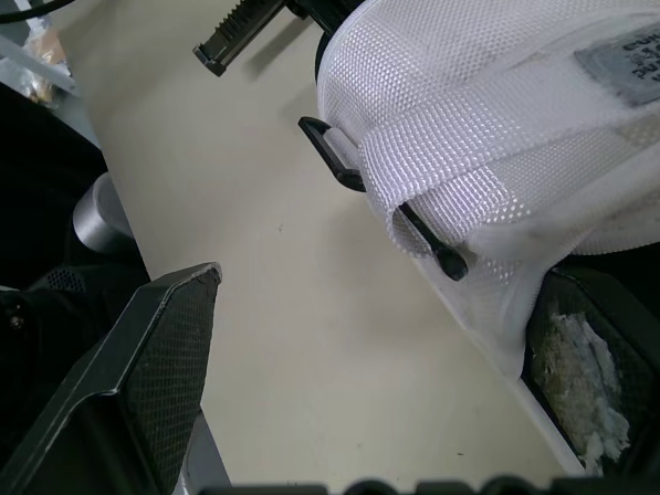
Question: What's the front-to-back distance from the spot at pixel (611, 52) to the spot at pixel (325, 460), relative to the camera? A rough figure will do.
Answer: 8 centimeters

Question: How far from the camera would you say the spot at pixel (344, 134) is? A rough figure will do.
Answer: 12 centimeters

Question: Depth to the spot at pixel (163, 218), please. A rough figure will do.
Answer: 23 centimeters

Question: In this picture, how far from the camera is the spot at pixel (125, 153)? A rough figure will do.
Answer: 26 centimeters

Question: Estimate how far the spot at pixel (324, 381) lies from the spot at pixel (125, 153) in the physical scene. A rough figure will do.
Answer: 19 centimeters

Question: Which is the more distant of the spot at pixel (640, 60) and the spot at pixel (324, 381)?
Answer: The spot at pixel (324, 381)

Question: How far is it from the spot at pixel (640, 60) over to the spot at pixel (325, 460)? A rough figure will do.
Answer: 16 centimeters

